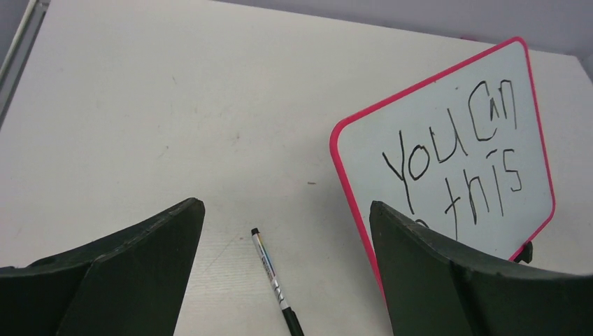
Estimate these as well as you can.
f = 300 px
the black-capped marker pen seen at x=270, y=273 z-depth: 14 inches
viewer distance to point x=177, y=281: 5 inches
estimated depth of point x=424, y=299: 3 inches
depth at point x=171, y=201: 15 inches
farthest of point x=250, y=255 and point x=31, y=31: Point x=31, y=31
3D dist point x=177, y=281 to the black-capped marker pen seen at x=270, y=273: 10 inches
point x=180, y=173 z distance from camera: 16 inches
point x=481, y=194 depth estimate: 15 inches
